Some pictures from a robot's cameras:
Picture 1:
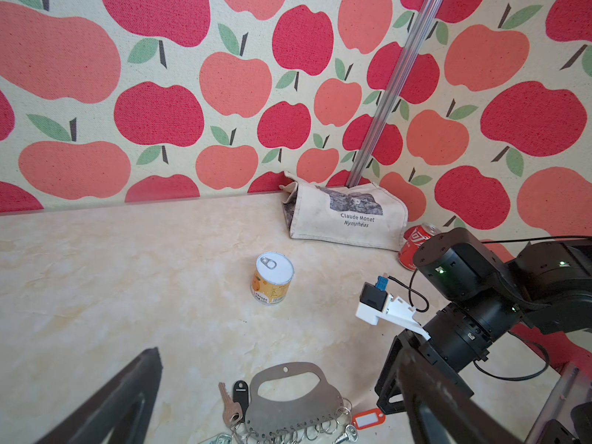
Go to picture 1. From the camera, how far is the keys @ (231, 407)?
About 338 millimeters.
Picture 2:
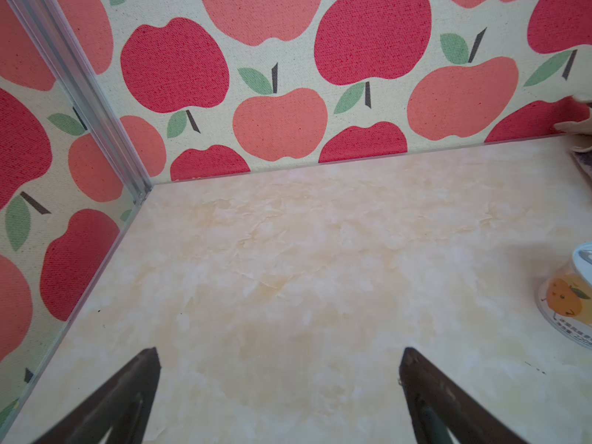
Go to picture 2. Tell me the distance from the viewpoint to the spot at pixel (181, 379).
About 256 millimeters.
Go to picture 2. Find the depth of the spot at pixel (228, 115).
About 471 millimeters.
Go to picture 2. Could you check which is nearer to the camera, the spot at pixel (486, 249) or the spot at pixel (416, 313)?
The spot at pixel (416, 313).
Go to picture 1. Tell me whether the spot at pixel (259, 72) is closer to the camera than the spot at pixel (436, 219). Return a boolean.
True
